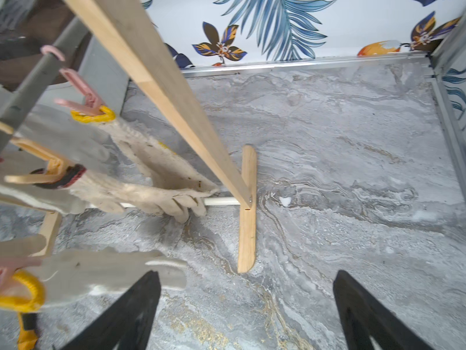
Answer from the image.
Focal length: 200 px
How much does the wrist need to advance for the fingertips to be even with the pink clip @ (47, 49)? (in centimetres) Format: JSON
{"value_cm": 11.5}
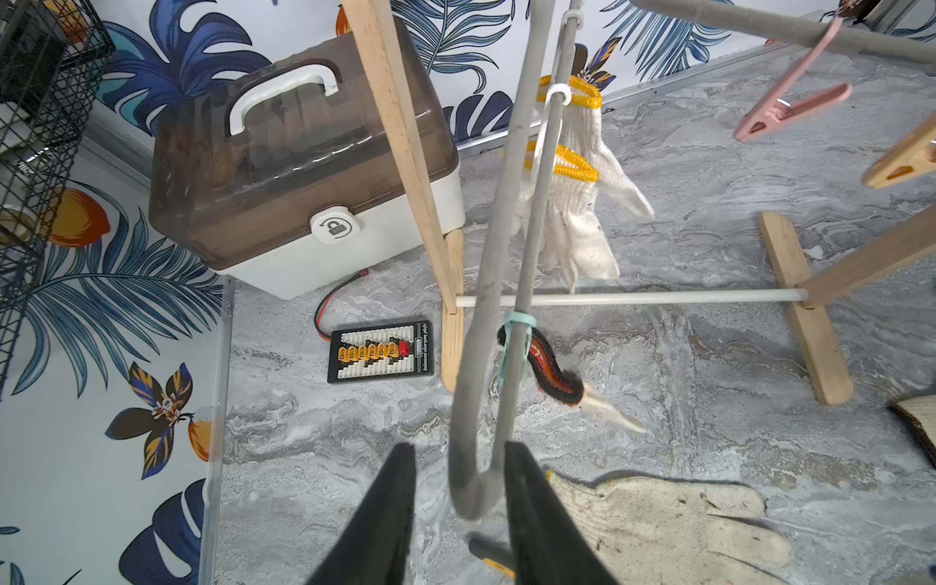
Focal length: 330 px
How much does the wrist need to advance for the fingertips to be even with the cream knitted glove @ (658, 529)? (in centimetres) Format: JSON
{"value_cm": 12.8}
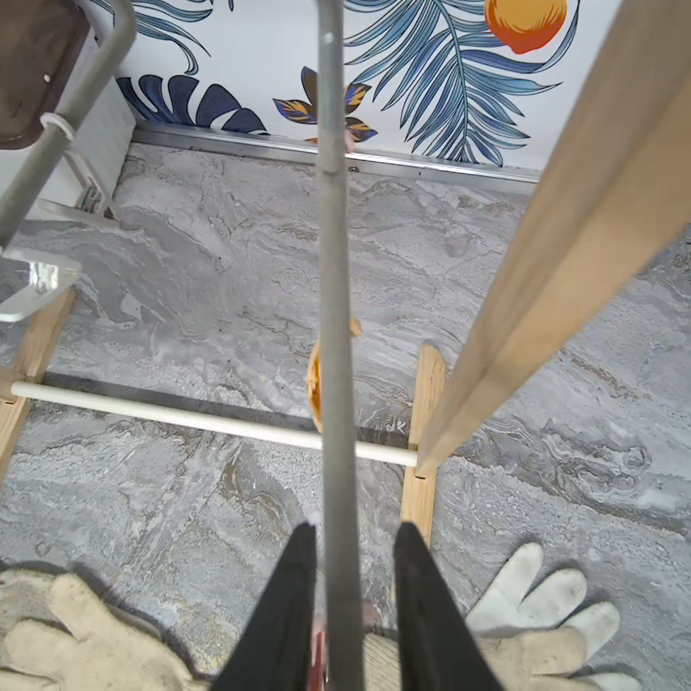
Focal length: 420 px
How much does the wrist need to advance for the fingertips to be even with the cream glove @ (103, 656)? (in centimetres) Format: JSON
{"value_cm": 12.7}
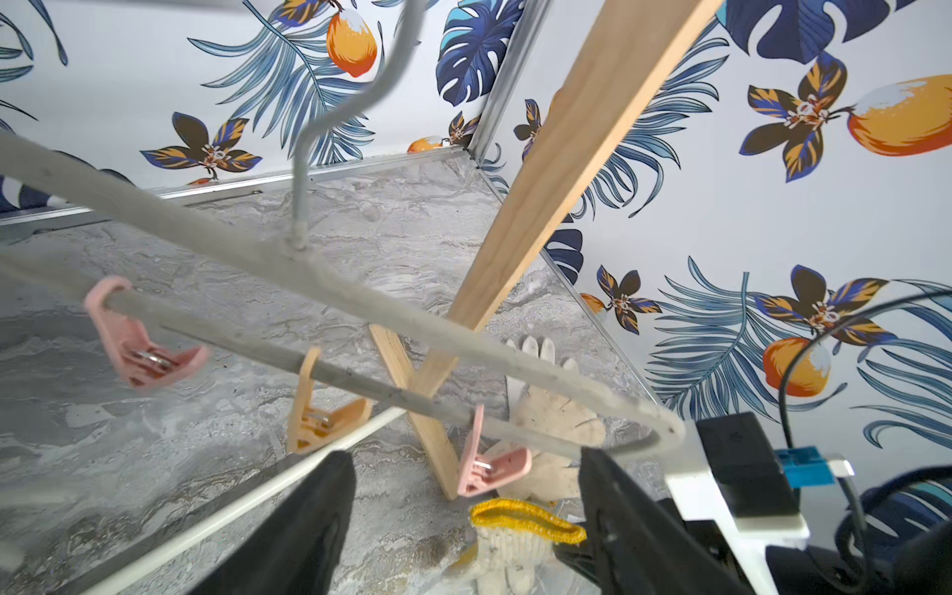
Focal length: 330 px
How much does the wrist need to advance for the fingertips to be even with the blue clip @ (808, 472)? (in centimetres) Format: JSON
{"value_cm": 4.8}
